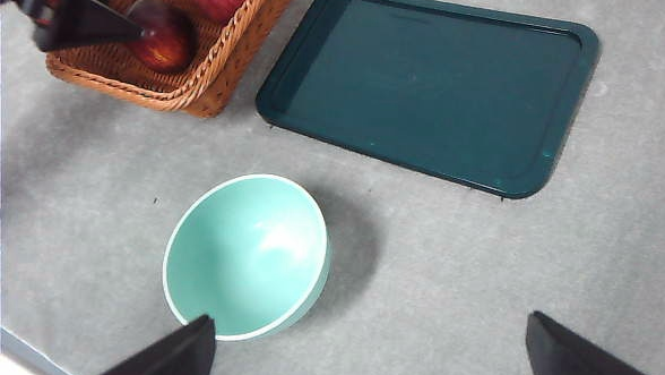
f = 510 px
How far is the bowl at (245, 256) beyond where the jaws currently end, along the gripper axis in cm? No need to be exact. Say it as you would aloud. twenty-six centimetres
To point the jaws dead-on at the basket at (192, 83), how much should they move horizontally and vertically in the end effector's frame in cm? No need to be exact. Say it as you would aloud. fifteen centimetres left / two centimetres up
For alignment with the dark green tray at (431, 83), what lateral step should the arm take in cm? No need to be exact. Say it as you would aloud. five centimetres right
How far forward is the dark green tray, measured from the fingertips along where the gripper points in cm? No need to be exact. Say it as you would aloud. thirty-four centimetres
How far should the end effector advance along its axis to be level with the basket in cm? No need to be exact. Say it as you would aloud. thirty-two centimetres
